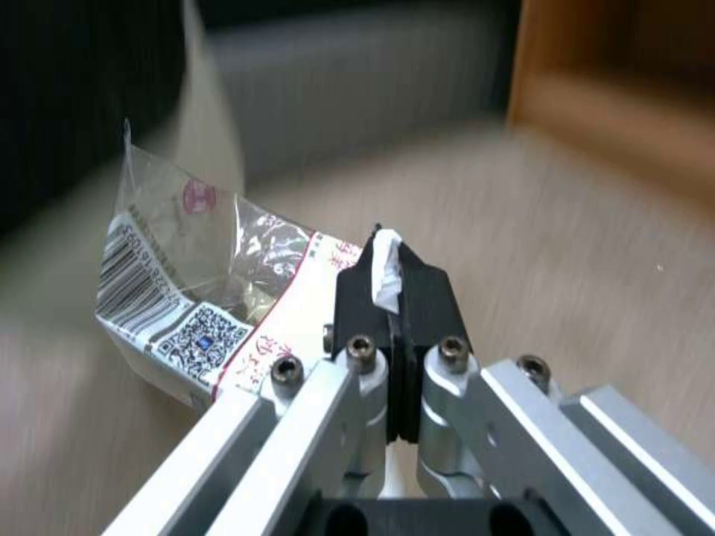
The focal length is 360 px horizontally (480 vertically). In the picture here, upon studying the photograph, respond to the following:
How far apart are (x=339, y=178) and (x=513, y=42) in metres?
0.41

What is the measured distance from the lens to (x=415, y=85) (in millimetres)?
655

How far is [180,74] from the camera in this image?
1.549ft

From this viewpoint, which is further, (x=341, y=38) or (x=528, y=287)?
(x=341, y=38)

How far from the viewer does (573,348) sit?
1.175 feet

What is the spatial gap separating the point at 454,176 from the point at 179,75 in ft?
1.48

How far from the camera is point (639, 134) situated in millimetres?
561

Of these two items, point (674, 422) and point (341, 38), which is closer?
point (674, 422)

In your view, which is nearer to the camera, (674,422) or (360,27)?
(674,422)

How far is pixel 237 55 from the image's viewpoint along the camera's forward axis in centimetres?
49.7

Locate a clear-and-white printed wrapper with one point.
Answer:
[193, 299]

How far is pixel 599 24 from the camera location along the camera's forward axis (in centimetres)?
69.3

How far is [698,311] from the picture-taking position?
387 millimetres

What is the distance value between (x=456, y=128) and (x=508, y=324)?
1.452ft

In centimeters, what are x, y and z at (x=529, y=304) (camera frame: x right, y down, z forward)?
(19.4, 3.1, 40.9)

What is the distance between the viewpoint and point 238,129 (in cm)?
53.3

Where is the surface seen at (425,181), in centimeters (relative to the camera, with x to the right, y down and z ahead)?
(12.3, -11.8, 65.8)

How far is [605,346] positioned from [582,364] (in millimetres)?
38
